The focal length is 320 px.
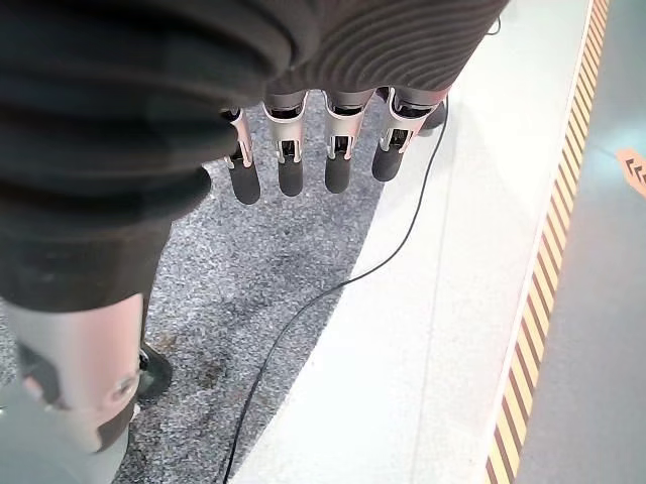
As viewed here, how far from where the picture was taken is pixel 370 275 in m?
0.629

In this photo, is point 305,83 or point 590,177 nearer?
point 305,83

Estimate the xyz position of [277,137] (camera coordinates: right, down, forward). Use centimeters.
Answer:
(-1.5, -6.0, 15.3)

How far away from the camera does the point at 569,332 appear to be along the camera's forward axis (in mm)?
779

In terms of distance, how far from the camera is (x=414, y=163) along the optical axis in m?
0.735

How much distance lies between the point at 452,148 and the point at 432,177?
0.118 m

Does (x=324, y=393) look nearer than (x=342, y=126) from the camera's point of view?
No

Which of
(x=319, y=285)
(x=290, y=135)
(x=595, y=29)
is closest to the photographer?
(x=290, y=135)

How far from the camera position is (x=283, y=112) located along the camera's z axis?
0.132m

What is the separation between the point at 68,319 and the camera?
5.2 cm

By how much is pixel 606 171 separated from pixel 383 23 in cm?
130.4

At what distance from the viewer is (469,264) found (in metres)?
0.724

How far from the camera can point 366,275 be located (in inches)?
24.66

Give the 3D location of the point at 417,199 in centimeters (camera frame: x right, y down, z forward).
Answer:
(24.5, -14.2, 71.4)

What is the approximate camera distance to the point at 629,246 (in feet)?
3.068

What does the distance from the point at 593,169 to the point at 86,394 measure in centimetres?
130.7

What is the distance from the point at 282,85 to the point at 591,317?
1044 mm

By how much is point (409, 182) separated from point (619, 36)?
132.8cm

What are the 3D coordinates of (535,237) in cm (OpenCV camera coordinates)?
(57.9, -6.4, 81.6)

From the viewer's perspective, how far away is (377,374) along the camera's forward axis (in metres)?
0.589

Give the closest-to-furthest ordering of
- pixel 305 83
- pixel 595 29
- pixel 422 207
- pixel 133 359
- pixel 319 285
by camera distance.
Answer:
pixel 133 359, pixel 305 83, pixel 319 285, pixel 422 207, pixel 595 29

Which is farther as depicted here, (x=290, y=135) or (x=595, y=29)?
(x=595, y=29)

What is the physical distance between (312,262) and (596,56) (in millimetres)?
1376
